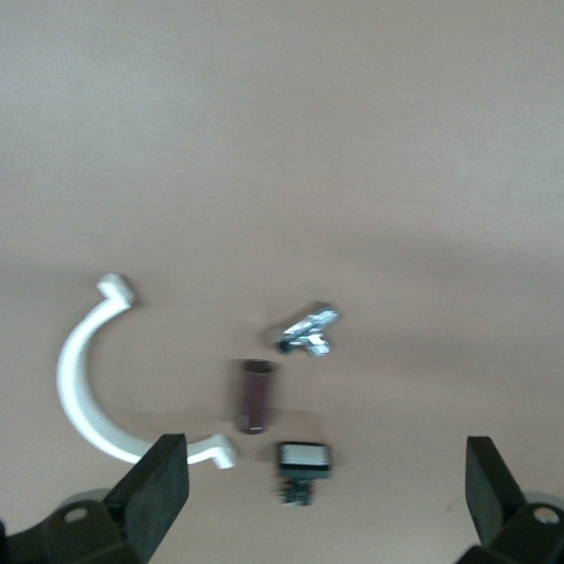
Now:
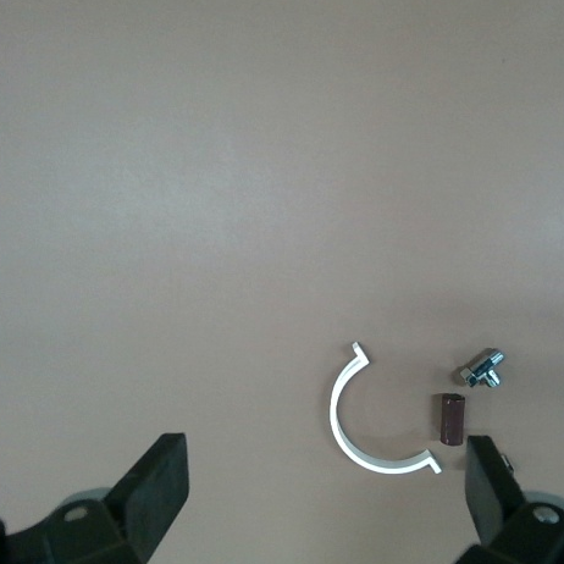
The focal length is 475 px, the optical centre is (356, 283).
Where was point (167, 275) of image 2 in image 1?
out of view
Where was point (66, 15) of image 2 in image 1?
out of view
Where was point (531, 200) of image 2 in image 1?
[404, 90]
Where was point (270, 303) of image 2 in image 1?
out of view
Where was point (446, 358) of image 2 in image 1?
[254, 310]
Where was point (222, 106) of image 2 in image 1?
out of view
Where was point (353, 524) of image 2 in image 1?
hidden
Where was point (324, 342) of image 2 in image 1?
[62, 268]
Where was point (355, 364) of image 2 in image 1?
[111, 305]
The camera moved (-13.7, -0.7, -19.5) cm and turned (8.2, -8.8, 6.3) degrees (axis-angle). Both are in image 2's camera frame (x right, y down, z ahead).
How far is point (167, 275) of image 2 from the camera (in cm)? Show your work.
Match in image 1: out of view, so can't triangulate
Estimated depth ≈ 60.3 cm
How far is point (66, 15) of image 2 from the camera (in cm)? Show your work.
Match in image 1: out of view, so can't triangulate
Estimated depth ≈ 57.3 cm
